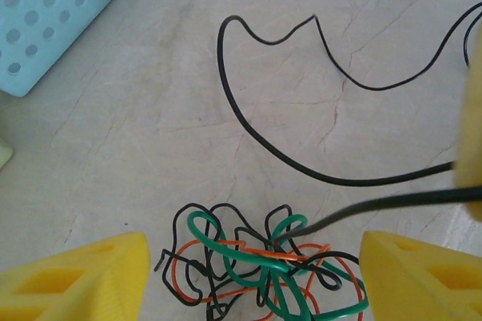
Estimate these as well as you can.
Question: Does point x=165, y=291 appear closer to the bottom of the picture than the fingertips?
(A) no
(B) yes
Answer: B

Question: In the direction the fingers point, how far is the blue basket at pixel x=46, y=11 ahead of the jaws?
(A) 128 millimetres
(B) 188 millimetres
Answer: A

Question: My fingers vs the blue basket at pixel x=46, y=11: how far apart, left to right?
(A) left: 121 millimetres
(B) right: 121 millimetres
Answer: A

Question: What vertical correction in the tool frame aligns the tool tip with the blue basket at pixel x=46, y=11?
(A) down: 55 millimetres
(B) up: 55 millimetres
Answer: B

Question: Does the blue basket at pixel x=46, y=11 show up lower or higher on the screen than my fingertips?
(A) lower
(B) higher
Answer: B

